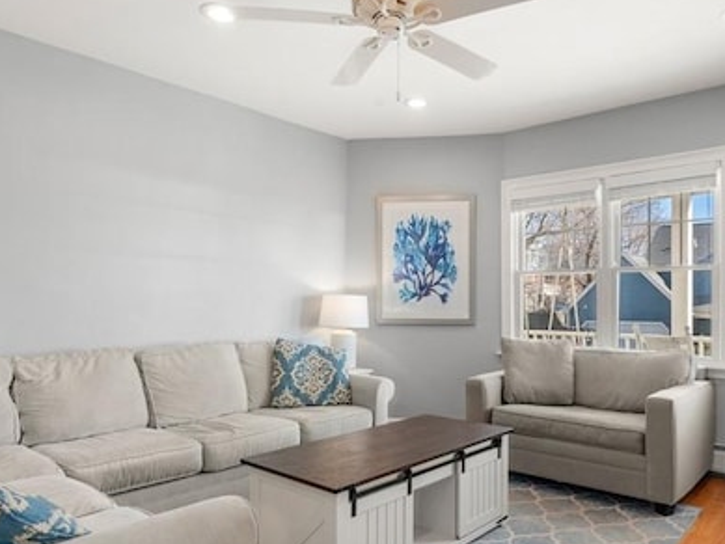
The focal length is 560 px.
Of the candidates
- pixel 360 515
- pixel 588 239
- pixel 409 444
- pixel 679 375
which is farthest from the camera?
pixel 588 239

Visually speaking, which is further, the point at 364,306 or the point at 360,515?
the point at 364,306

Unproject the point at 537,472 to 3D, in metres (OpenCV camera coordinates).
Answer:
(1.11, 1.27, 3.34)

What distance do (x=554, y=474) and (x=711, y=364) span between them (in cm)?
130

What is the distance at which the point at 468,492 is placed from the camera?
102 inches

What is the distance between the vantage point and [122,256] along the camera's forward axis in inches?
144

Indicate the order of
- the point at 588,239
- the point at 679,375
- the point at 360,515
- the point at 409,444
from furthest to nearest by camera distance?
1. the point at 588,239
2. the point at 679,375
3. the point at 409,444
4. the point at 360,515

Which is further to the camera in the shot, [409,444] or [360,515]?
[409,444]

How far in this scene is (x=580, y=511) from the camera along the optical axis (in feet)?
9.57

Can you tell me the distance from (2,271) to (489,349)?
3321 mm

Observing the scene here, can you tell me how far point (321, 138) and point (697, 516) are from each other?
387 centimetres

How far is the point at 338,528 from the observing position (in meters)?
1.99

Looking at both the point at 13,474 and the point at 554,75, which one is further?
the point at 554,75

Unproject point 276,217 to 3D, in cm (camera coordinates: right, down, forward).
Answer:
(-64, -42, 452)

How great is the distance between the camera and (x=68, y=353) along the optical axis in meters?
3.31

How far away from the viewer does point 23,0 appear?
294 centimetres

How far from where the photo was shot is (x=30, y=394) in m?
2.95

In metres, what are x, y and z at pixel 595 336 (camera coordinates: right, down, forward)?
(1.80, 0.49, 4.09)

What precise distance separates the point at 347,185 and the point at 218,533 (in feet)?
13.1

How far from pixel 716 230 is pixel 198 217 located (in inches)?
138

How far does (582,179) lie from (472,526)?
2.77 meters

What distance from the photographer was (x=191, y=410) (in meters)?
3.41

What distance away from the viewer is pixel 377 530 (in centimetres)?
214
